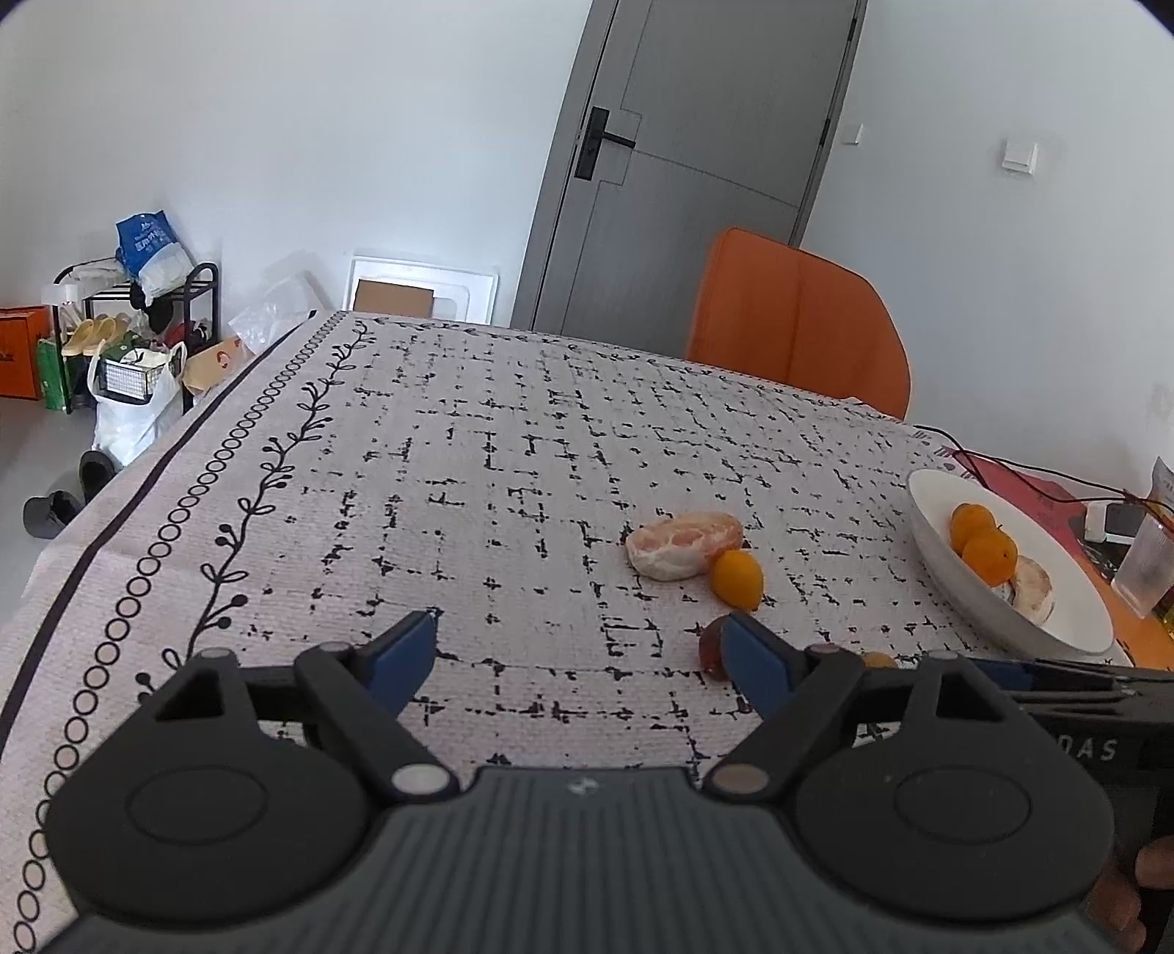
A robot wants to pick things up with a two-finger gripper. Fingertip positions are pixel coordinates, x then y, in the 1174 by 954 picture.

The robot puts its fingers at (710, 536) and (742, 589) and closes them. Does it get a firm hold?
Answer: No

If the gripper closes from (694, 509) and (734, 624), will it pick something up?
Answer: Yes

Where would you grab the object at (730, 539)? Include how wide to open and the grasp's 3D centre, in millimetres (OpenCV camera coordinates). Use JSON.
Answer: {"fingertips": [[668, 514], [760, 618]], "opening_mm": 76, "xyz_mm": [62, 35, 254]}

